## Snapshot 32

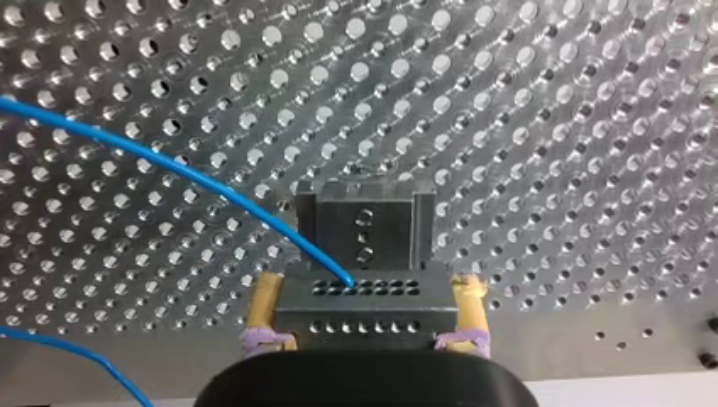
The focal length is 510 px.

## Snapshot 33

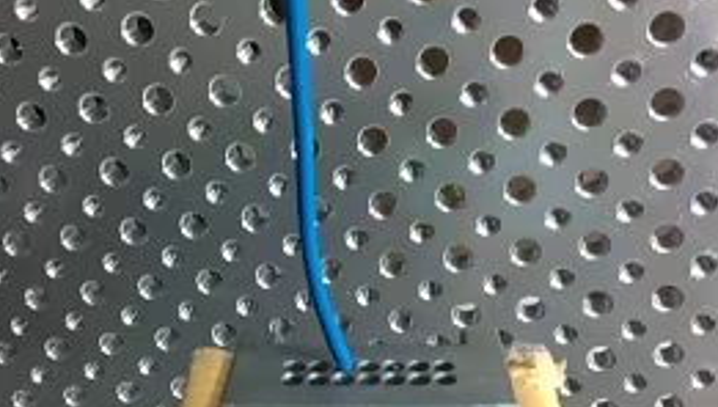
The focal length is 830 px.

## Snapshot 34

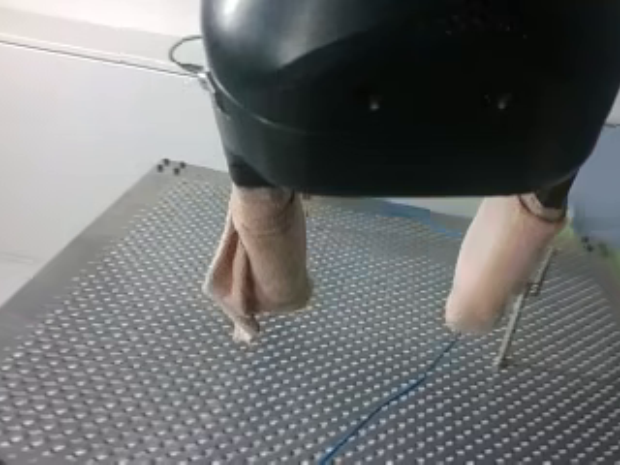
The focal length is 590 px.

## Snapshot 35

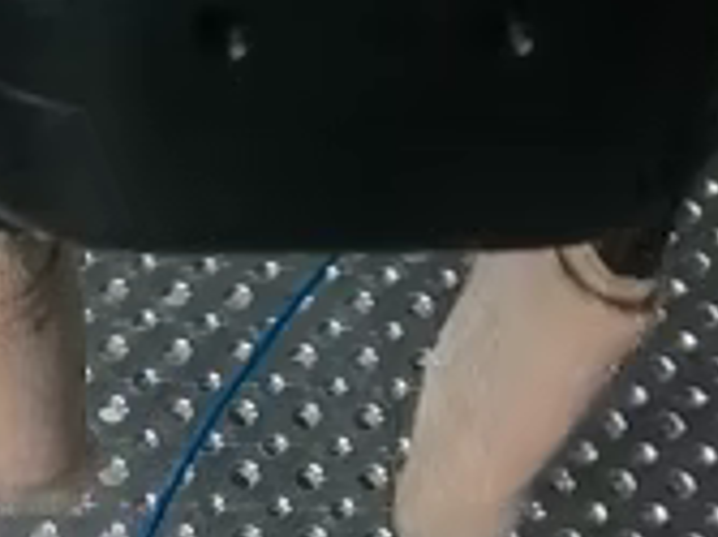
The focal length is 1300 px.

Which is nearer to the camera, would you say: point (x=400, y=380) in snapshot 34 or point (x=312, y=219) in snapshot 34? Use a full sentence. Between point (x=312, y=219) in snapshot 34 and point (x=400, y=380) in snapshot 34, the nearer to the camera turns out to be point (x=400, y=380) in snapshot 34.
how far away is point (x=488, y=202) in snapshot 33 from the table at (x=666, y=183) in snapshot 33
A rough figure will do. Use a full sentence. distance from the table at (x=666, y=183) in snapshot 33 to point (x=488, y=202) in snapshot 33 is roughly 51 mm
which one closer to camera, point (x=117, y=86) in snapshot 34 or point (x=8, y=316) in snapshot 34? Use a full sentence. The nearer to the camera, of point (x=117, y=86) in snapshot 34 and point (x=8, y=316) in snapshot 34, is point (x=8, y=316) in snapshot 34.
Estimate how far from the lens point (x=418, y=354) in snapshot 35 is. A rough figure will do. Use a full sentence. Looking through the camera, point (x=418, y=354) in snapshot 35 is about 422 mm away.
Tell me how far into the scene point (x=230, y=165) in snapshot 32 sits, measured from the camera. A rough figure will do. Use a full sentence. Point (x=230, y=165) in snapshot 32 appears at a camera distance of 274 mm.
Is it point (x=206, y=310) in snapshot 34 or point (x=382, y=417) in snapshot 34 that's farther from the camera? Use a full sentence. Between point (x=382, y=417) in snapshot 34 and point (x=206, y=310) in snapshot 34, the one that lies farther from the camera is point (x=206, y=310) in snapshot 34.
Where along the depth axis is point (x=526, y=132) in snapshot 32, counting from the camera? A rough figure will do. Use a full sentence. Looking through the camera, point (x=526, y=132) in snapshot 32 is about 264 mm away.
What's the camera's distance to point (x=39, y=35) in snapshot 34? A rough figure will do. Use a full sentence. Along the camera's viewing axis, point (x=39, y=35) in snapshot 34 is 1490 mm out.
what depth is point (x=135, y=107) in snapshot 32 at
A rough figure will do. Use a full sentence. The distance between the lens and point (x=135, y=107) in snapshot 32 is 259 mm.
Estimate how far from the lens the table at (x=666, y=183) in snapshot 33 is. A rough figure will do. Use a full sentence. The range from the camera to the table at (x=666, y=183) in snapshot 33 is 240 mm.
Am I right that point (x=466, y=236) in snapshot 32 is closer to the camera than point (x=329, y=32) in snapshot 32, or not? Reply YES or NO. NO
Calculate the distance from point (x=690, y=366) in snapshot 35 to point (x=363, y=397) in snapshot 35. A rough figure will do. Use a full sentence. A straight line from point (x=690, y=366) in snapshot 35 to point (x=363, y=397) in snapshot 35 would be 113 mm long.
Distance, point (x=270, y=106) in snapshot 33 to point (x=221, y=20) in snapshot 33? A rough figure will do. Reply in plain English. Straight-line distance, point (x=270, y=106) in snapshot 33 to point (x=221, y=20) in snapshot 33: 27 mm.
